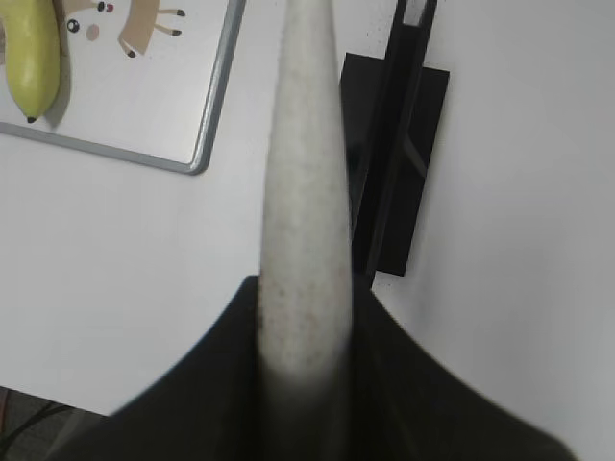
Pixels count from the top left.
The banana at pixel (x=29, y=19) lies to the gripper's left.
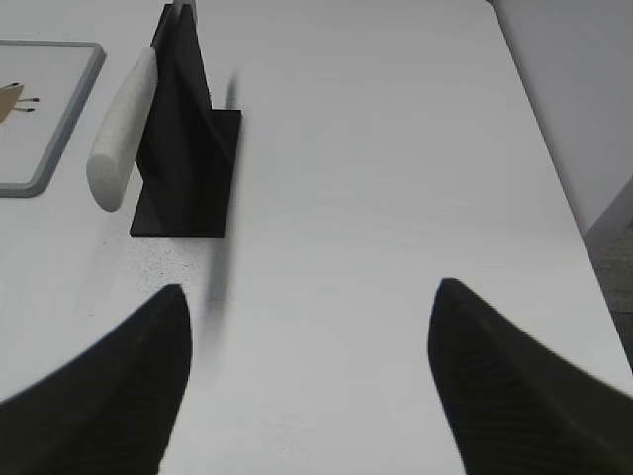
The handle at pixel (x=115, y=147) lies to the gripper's left.
